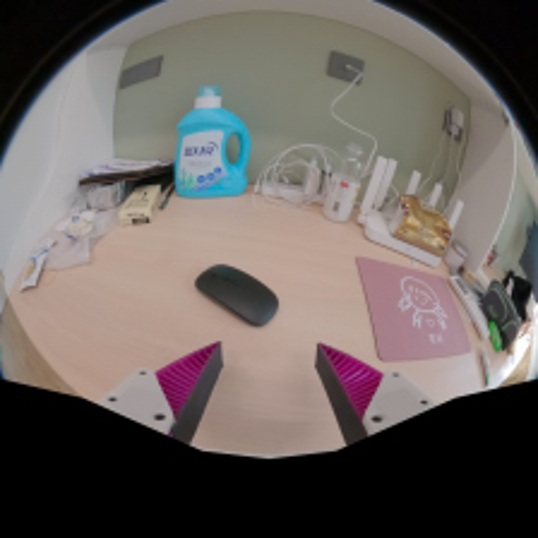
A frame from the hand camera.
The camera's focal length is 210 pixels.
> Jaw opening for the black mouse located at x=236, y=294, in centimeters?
~5.1 cm.
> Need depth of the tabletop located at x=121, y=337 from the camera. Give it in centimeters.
~19.3 cm.
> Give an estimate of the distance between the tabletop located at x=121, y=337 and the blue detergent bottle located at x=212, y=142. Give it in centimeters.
~40.4 cm.
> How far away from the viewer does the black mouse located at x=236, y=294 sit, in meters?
~0.246 m.
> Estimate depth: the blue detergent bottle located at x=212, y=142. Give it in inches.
~15.1 in.
